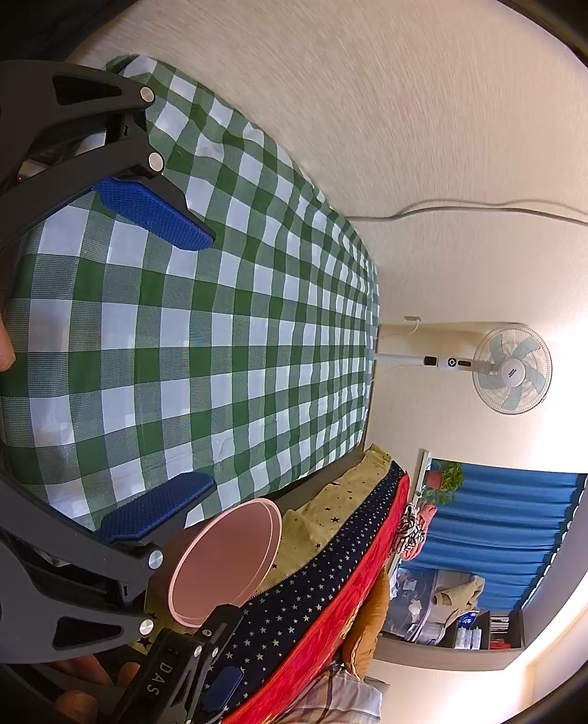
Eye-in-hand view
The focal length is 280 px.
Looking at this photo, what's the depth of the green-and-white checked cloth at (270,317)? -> roughly 33.7 centimetres
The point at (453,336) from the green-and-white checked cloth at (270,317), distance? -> roughly 148.7 centimetres
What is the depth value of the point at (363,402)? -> roughly 66.3 centimetres
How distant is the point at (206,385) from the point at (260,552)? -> roughly 36.6 centimetres
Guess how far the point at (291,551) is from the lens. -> roughly 51.9 centimetres
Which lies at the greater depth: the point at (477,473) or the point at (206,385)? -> the point at (477,473)
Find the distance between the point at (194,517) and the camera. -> roughly 23.8 centimetres
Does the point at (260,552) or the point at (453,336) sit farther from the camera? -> the point at (453,336)
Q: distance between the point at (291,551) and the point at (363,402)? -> roughly 39.5 centimetres
